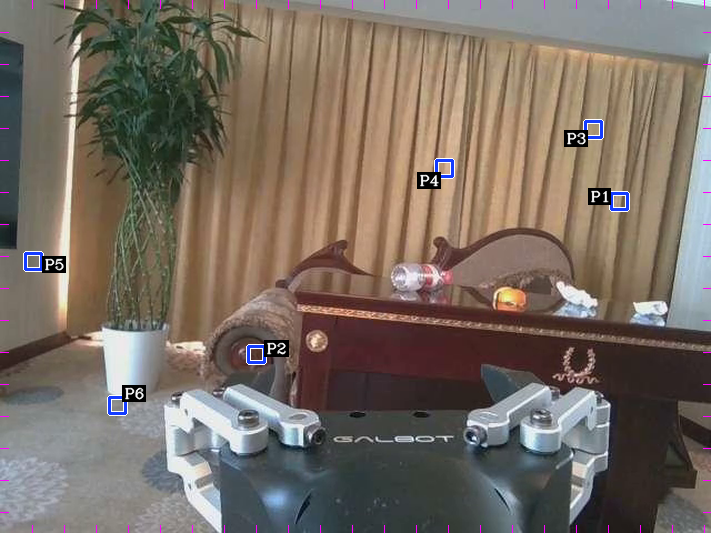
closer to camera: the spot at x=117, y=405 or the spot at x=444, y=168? spot at x=117, y=405
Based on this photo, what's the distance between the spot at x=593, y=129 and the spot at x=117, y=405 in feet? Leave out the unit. 11
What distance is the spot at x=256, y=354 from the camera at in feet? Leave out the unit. 5
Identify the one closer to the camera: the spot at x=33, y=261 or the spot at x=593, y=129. spot at x=33, y=261
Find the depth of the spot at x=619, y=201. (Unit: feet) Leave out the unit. 10
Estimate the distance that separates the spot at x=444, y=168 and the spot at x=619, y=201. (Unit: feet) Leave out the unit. 4
